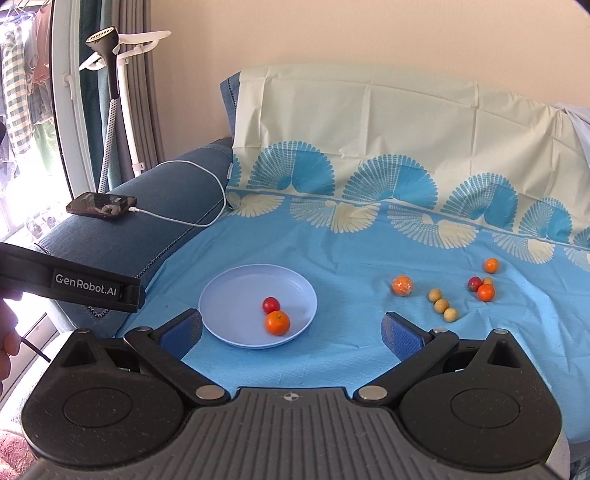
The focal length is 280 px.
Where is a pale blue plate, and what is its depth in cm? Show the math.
Pixel: (230, 302)
Endpoints: (198, 306), (316, 306)
Size in pixels = 316 - 198 = 118 px
Actual size ≈ 19.5 cm
Distance from the camera = focal length × actual size / size in pixels = 280 × 19.5 / 118 = 46.3 cm
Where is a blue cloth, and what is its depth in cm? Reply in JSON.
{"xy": [308, 245], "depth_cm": 61.1}
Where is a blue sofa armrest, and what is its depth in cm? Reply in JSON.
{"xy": [132, 245], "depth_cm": 45.1}
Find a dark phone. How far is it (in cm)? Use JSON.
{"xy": [101, 205], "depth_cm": 43.3}
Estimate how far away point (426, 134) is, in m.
0.65
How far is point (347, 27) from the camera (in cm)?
65.9
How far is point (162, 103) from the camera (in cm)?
98.1
